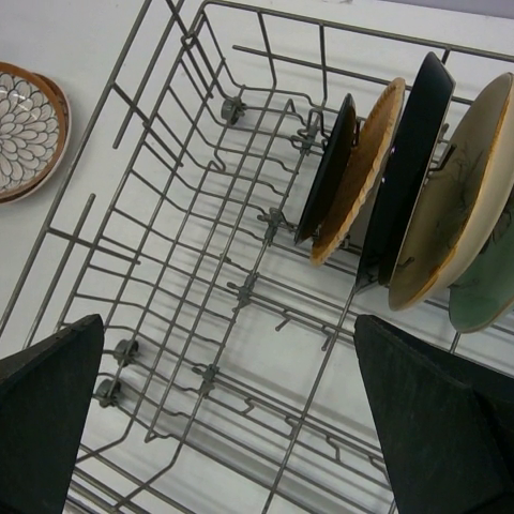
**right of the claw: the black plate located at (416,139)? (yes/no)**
Yes

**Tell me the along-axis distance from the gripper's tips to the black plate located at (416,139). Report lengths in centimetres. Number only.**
15.7

